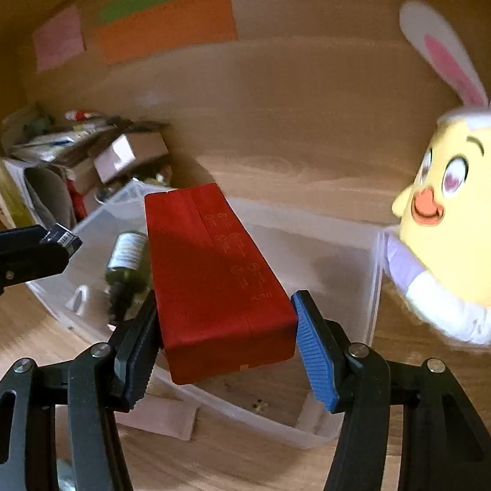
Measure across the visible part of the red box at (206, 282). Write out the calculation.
Real span ≈ 5.3 cm
Endpoints: (155, 291), (271, 271)
Apparent span = √((271 - 155)² + (291 - 271)²) = 118 px
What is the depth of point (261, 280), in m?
0.120
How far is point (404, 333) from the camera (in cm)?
19.1
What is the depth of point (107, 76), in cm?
32.9
